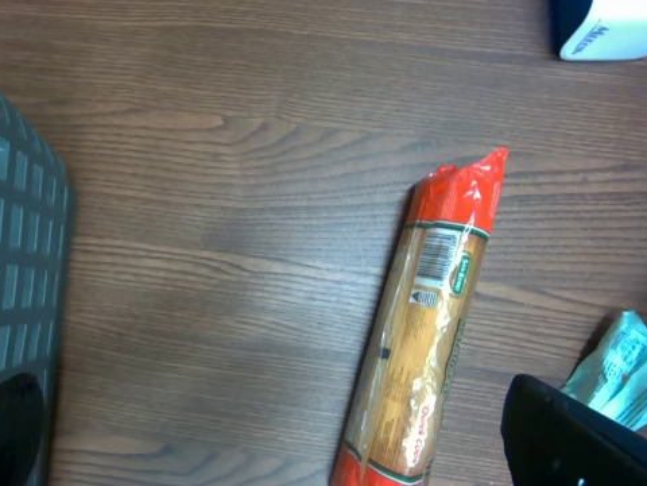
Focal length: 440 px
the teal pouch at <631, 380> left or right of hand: right
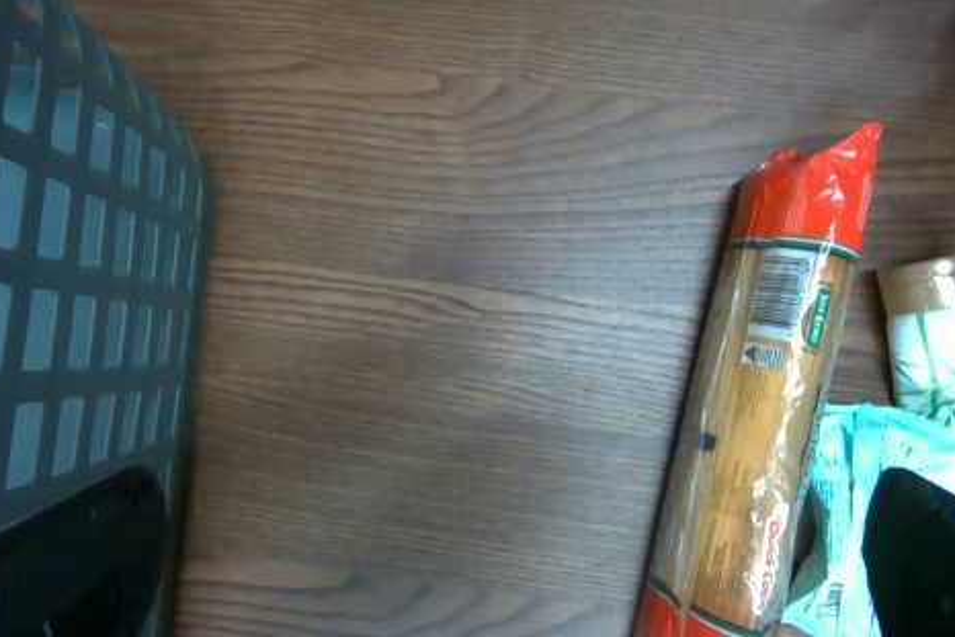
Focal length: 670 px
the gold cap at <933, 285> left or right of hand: right
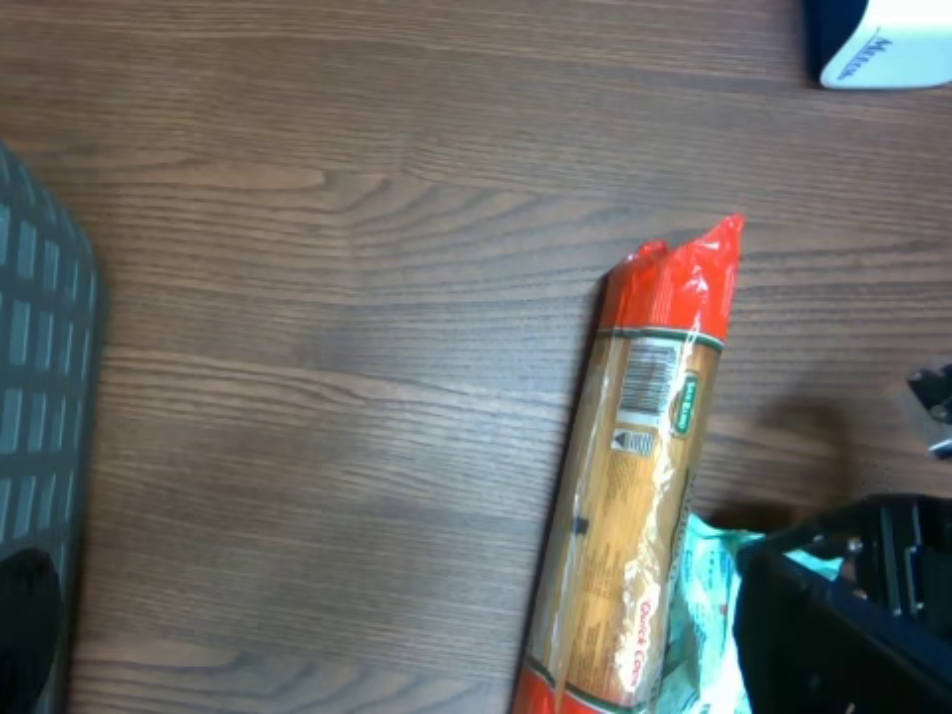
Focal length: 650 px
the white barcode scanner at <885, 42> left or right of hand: right
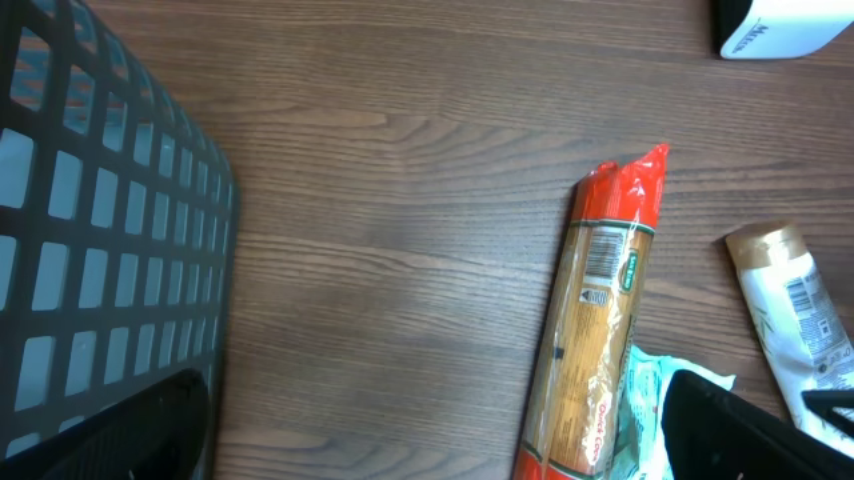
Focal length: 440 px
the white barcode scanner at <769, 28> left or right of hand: right
